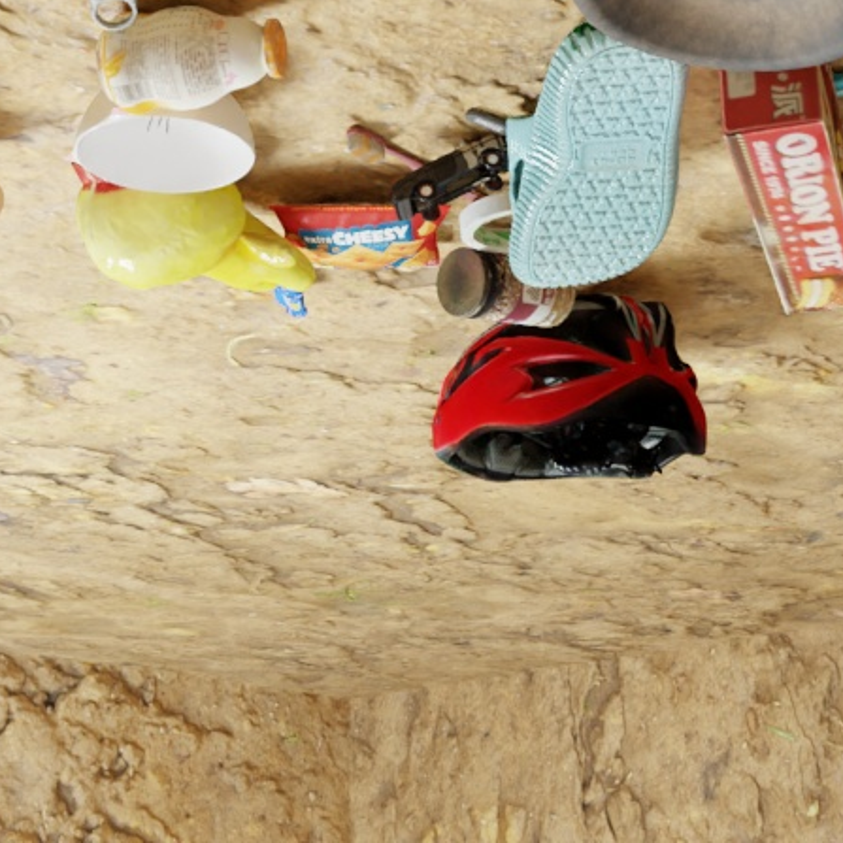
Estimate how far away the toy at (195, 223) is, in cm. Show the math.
Edges: (78, 229), (308, 258)
Physical size ≈ 16.6 cm
Size in pixels = √((308 − 78)² + (258 − 229)²) = 232 px
Focal length ≈ 1730 px
Distance from the camera = focal length × physical size / size in pixels = 1730 × 16.6 / 232 = 123.8 cm
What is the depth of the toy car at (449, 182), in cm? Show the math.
Edges: (396, 210), (505, 146)
Physical size ≈ 8.8 cm
Size in pixels = √((505 − 396)² + (210 − 146)²) = 126 px
Distance from the camera = focal length × physical size / size in pixels = 1730 × 8.8 / 126 = 120.8 cm
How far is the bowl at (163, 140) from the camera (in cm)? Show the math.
Edges: (72, 145), (254, 146)
Physical size ≈ 11.8 cm
Size in pixels = √((254 − 72)² + (146 − 145)²) = 182 px
Distance from the camera = focal length × physical size / size in pixels = 1730 × 11.8 / 182 = 112.2 cm
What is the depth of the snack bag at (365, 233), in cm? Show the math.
Edges: (284, 236), (439, 236)
Physical size ≈ 11.7 cm
Size in pixels = 439 − 284 = 155 px
Distance from the camera = focal length × physical size / size in pixels = 1730 × 11.7 / 155 = 130.6 cm
